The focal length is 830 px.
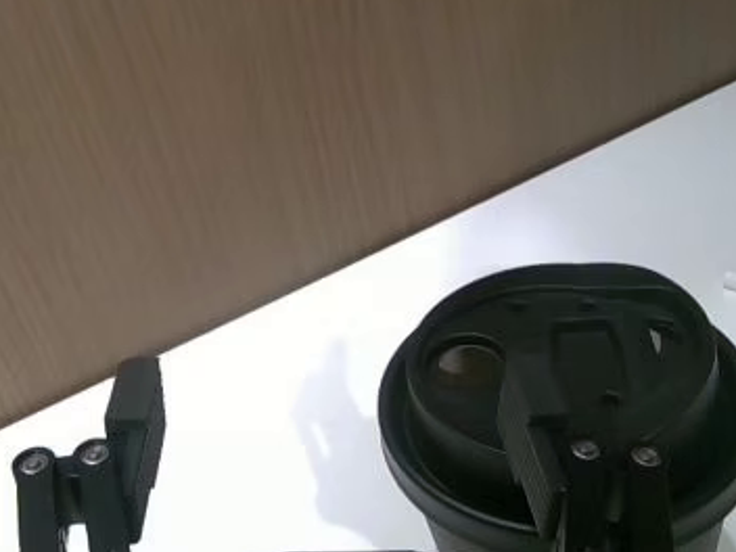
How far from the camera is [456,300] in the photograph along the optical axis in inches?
8.84

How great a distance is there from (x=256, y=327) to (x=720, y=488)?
0.27 metres

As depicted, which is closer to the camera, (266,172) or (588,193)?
(266,172)

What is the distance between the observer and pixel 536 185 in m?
0.48

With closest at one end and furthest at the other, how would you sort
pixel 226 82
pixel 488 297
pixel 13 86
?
1. pixel 488 297
2. pixel 13 86
3. pixel 226 82

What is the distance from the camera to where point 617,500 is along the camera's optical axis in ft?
0.49

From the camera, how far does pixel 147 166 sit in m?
0.37

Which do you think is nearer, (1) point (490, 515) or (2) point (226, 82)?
(1) point (490, 515)

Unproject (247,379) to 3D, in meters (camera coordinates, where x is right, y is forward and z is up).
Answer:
(-0.057, 0.389, -0.048)

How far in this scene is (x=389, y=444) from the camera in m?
0.20

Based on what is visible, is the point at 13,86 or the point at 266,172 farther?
the point at 266,172

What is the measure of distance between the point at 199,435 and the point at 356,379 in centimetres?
7.4

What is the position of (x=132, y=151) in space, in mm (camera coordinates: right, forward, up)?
(-107, 363, 56)

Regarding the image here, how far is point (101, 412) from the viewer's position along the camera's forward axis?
0.39 meters

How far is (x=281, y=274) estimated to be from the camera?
43.4 cm

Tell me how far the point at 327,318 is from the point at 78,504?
26.9 cm

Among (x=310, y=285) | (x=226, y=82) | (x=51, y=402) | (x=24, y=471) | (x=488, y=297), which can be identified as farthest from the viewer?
(x=310, y=285)

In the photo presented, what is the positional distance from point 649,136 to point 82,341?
346 millimetres

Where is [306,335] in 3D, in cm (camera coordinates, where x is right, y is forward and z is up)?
(-3.1, 40.9, -2.9)

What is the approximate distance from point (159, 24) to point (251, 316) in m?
0.16

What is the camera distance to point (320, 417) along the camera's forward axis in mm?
359

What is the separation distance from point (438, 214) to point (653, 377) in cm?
28.8

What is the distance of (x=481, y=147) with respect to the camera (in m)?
0.47
